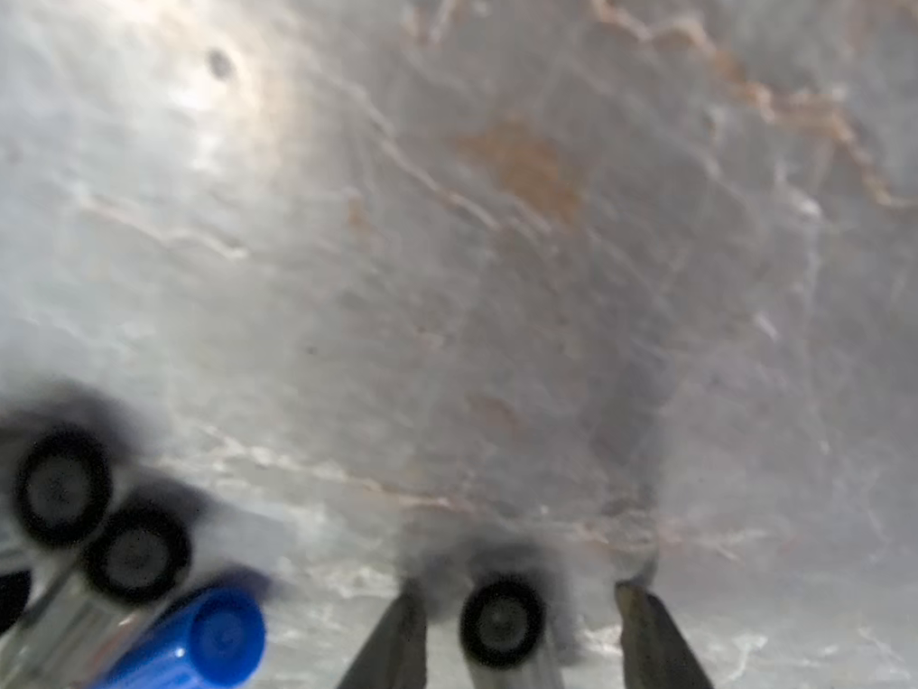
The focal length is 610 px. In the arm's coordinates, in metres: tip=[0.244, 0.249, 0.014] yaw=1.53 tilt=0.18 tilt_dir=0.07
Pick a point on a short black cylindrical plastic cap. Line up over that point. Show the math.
Short black cylindrical plastic cap: pixel (511, 654)
Where the gripper would land: (518, 630)
Offset right in the picture ≈ -0.001 m
Offset up in the picture ≈ 0.003 m
Picture right, in the arm's axes = (cos(yaw), sin(yaw)) = (cos(1.53), sin(1.53)) = (0.041, 0.999)
Picture up, in the arm's axes = (-sin(yaw), cos(yaw)) = (-0.999, 0.041)
Move = offset right × picture right + offset up × picture up = -0.001 × (0.041, 0.999) + 0.003 × (-0.999, 0.041) = (-0.003, -0.001) m
Goal = tip + move = (0.244, 0.249) + (-0.003, -0.001) = (0.241, 0.248) m
Distance to move = √((-0.003)² + (-0.001)²) = 0.003 m
Lined up to begin with (within 0.02 m)? 0.003 < 0.02, so yes
